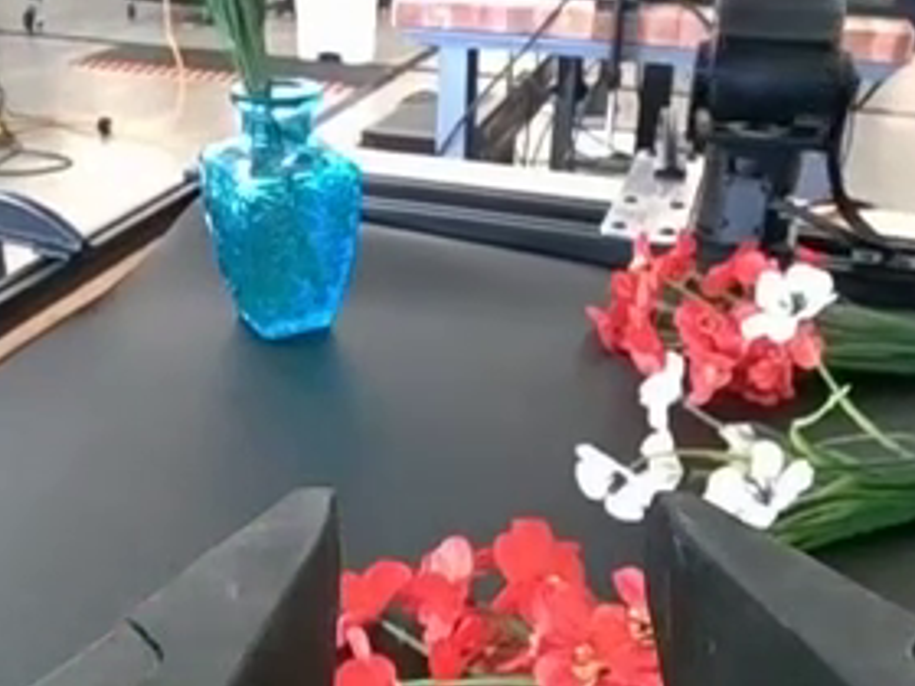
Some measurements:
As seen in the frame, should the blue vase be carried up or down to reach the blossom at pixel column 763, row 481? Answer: down
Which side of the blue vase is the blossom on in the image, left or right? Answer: right
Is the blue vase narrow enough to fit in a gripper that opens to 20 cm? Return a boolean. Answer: True
